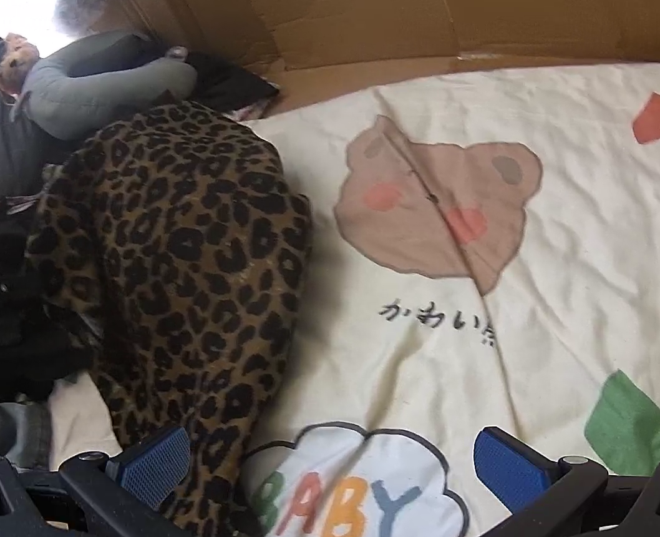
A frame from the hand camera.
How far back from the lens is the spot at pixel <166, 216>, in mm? 382 millimeters
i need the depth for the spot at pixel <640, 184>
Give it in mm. 304 millimeters
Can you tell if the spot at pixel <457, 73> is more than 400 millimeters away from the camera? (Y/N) Y
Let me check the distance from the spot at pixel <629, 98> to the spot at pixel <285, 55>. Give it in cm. 53.2 centimeters
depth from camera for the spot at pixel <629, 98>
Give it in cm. 35.7 centimeters
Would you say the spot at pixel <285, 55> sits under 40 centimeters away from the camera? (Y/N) N
